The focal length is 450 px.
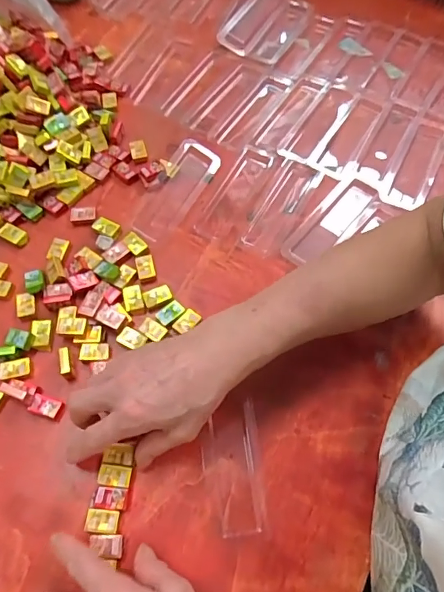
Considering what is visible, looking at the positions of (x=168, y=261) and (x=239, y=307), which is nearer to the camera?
(x=239, y=307)

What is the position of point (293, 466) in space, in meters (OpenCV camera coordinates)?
(0.059, 0.142, 0.359)

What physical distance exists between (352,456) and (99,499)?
210mm

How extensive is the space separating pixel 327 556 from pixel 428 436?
0.395 feet

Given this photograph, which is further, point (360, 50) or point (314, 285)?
point (360, 50)

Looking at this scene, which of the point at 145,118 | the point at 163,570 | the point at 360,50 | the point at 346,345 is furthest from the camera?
the point at 360,50

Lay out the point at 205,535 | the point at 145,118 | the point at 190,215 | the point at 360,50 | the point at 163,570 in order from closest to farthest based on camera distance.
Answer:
the point at 163,570 < the point at 205,535 < the point at 190,215 < the point at 145,118 < the point at 360,50

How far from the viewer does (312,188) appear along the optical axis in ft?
1.636

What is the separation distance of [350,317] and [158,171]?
270 mm

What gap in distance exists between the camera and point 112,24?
65.3 centimetres

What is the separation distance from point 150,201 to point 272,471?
0.996 ft

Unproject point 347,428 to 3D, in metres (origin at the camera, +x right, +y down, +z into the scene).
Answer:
(0.108, 0.116, 0.378)

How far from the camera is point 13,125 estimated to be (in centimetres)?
51.3

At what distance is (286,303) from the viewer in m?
0.340

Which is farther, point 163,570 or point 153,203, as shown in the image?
point 153,203

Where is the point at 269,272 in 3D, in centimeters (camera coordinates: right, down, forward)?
(4.8, -2.1, 45.2)

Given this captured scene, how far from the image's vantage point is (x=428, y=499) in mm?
260

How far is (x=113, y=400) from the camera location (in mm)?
329

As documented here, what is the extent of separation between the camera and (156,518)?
1.123 ft

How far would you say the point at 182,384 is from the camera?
31.9 centimetres

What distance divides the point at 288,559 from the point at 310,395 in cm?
13.4

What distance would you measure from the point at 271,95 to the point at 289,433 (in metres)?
0.414

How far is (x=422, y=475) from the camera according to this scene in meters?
0.279
